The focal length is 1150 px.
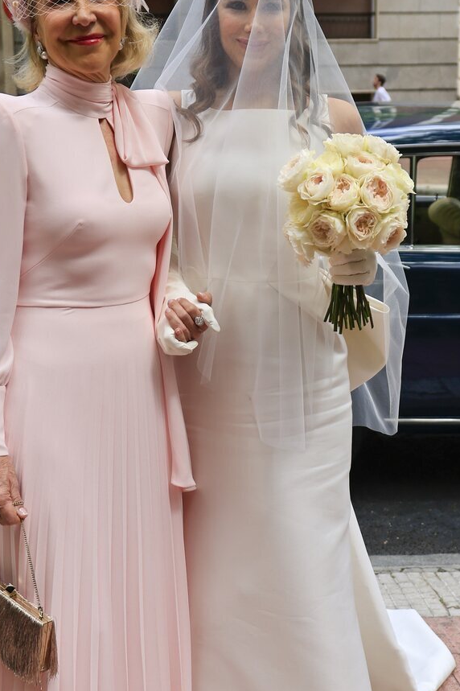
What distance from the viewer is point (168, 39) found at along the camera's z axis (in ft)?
10.2

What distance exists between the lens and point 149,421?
110 inches

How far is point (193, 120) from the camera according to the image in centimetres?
295

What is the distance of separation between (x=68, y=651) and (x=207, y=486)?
61 centimetres

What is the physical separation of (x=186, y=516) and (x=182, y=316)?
637 millimetres

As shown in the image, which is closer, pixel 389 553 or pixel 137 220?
pixel 137 220

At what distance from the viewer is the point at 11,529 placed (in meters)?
2.67

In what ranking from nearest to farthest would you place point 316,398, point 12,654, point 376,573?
point 12,654 < point 316,398 < point 376,573

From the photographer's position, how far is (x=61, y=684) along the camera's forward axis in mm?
2617

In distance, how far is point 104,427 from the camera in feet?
8.84

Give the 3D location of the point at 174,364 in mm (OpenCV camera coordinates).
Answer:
(-144, 48, 2957)

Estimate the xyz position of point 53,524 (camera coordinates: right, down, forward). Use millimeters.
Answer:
(-410, 414, 2633)

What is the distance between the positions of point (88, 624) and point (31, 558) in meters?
0.21

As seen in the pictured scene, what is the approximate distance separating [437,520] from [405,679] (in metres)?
2.11

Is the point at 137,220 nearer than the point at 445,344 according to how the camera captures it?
Yes

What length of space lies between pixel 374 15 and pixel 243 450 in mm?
22718

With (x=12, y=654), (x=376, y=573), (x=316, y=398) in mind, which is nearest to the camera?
(x=12, y=654)

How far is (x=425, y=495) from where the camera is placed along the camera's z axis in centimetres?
605

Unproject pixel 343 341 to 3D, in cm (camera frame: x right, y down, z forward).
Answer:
(31, -1, 313)

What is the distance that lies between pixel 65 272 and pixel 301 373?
2.30 feet

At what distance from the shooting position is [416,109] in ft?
20.7

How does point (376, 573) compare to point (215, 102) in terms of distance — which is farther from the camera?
point (376, 573)

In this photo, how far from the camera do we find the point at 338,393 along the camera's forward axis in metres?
3.09
